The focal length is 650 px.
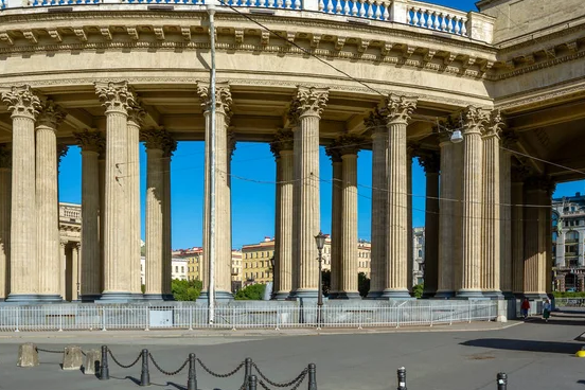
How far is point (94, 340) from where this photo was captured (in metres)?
23.9

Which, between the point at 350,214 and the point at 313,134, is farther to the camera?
the point at 350,214

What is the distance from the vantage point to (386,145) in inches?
1265

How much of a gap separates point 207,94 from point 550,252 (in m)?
30.4

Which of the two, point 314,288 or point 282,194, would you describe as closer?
point 314,288

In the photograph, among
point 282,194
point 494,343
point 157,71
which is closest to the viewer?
point 494,343

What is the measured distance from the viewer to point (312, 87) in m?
30.2

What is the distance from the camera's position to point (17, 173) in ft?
96.6

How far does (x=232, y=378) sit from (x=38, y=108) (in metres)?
20.3

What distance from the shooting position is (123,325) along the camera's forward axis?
27.7 meters

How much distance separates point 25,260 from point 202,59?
11949 millimetres

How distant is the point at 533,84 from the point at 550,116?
10.9ft

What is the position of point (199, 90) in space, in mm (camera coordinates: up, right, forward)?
(4682, -4159, 29366)

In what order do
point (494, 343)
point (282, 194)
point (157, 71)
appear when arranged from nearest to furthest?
point (494, 343)
point (157, 71)
point (282, 194)

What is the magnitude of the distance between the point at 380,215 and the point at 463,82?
8.15 metres

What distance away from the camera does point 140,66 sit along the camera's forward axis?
29.4 m

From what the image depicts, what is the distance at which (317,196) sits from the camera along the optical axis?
98.6 ft

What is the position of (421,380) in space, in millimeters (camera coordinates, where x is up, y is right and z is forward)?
(-4009, 2776, 14100)

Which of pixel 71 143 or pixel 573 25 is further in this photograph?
pixel 71 143

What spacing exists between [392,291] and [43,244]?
16.5 meters

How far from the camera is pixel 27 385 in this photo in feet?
46.1

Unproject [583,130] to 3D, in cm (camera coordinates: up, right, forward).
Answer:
(418, 1896, 4285)

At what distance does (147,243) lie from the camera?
3420cm
